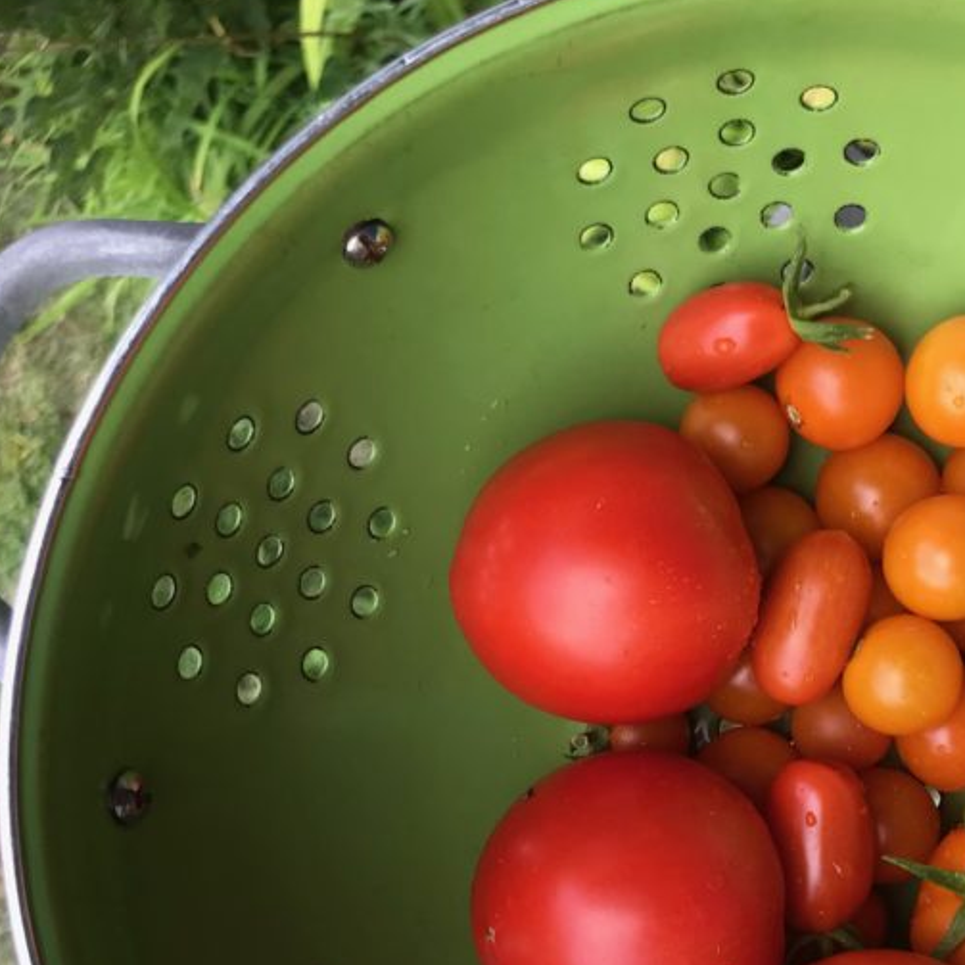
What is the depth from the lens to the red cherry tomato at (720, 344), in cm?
30.9
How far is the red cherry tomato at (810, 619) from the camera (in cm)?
32.4
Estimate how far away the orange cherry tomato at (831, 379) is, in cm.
32.0
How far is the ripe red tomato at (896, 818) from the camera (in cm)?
34.0
